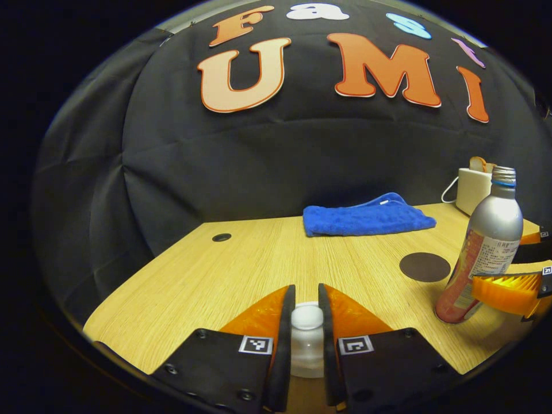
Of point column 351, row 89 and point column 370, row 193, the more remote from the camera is point column 370, row 193.
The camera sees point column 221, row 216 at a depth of 25.2 in.
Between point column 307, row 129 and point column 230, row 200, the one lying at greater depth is point column 230, row 200.
